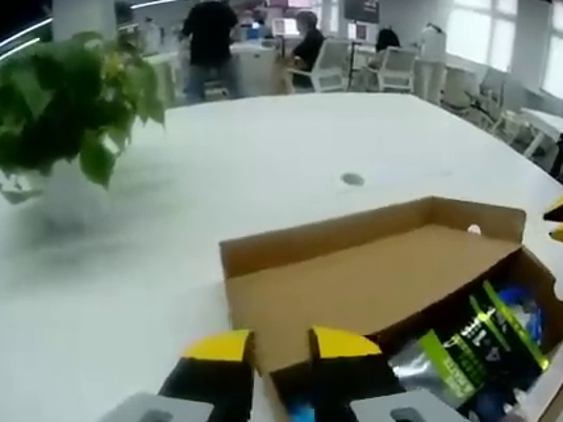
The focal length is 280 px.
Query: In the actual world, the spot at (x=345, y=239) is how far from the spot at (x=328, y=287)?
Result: 9.3 cm
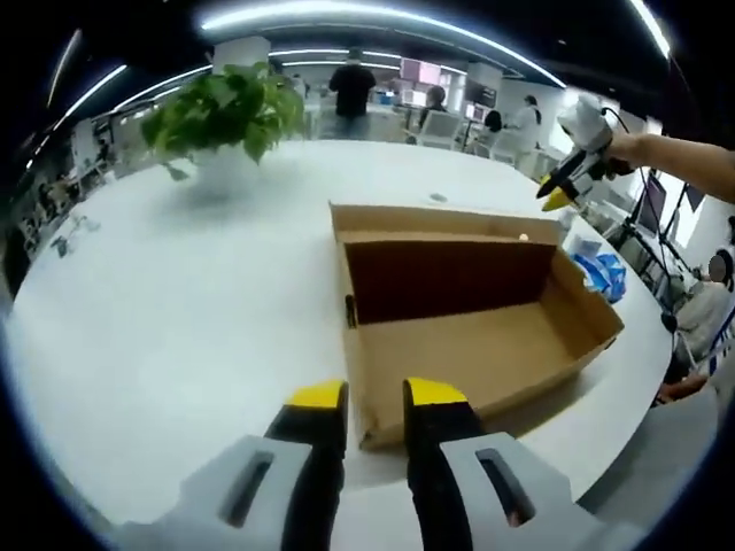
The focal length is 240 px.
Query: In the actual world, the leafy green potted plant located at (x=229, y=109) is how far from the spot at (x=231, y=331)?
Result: 35.7 cm
